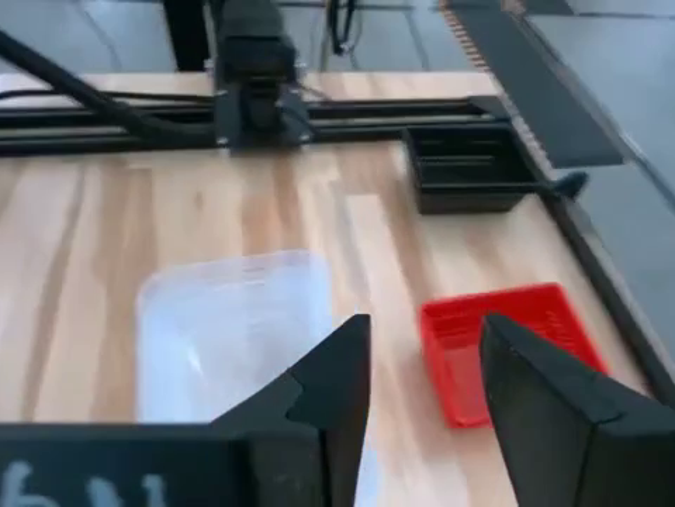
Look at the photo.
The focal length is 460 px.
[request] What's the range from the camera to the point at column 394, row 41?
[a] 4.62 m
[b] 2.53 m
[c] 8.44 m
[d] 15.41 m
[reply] b
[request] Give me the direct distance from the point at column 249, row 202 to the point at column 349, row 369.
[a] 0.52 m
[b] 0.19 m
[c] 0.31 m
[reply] a
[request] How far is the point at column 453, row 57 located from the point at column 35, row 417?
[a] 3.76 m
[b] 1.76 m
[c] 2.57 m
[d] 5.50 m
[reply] c
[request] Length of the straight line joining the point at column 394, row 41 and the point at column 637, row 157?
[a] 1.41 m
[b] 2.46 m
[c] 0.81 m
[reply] a
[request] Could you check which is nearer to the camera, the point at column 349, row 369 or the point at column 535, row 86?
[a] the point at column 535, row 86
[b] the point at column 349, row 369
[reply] b
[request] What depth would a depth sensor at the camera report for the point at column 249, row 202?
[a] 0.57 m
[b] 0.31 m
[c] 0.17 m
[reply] a
